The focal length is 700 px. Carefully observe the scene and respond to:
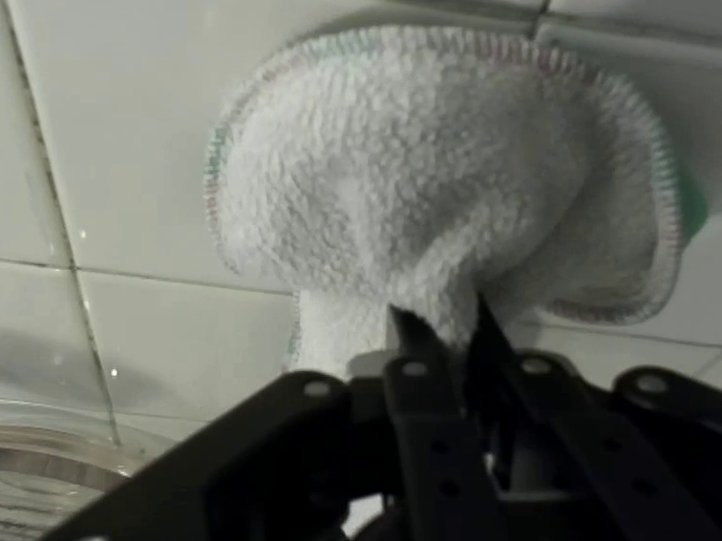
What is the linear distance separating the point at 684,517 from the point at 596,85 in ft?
0.278

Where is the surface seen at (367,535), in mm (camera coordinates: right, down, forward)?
(1, 34, 91)

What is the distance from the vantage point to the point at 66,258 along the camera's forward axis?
21.4 cm

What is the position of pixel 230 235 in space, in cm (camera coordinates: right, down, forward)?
(-3.1, -0.9, 16.6)

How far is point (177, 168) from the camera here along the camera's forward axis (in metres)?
0.181

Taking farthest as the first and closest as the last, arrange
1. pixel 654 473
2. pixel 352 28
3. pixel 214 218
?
pixel 214 218 → pixel 352 28 → pixel 654 473

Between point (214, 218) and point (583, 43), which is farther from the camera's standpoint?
point (214, 218)

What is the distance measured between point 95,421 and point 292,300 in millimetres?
142

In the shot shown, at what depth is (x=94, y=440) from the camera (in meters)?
0.318

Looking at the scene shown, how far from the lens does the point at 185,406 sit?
30.0cm

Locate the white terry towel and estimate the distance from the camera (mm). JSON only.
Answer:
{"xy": [400, 163], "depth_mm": 139}

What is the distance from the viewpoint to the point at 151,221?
0.198 metres

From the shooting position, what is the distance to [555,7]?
0.142 m

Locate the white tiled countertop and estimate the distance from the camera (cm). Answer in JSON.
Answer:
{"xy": [156, 85], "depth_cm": 15.9}

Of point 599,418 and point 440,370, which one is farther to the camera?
point 440,370

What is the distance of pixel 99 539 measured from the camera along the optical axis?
0.279 ft

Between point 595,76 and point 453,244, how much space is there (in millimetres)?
42

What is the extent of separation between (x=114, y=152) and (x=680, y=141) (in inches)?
5.47

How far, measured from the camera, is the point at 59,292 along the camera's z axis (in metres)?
0.230
